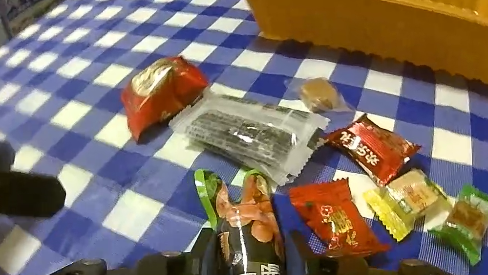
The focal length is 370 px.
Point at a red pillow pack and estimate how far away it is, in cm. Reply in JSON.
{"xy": [161, 96], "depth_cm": 24.1}
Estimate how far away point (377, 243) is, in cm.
16.2
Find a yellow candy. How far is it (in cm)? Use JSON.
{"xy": [406, 203], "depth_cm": 17.3}
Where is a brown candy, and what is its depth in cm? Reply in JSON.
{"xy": [317, 96], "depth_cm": 24.3}
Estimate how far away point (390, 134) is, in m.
0.207
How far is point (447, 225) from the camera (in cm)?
16.1
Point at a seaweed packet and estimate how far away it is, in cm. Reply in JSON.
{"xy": [251, 137], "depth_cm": 20.7}
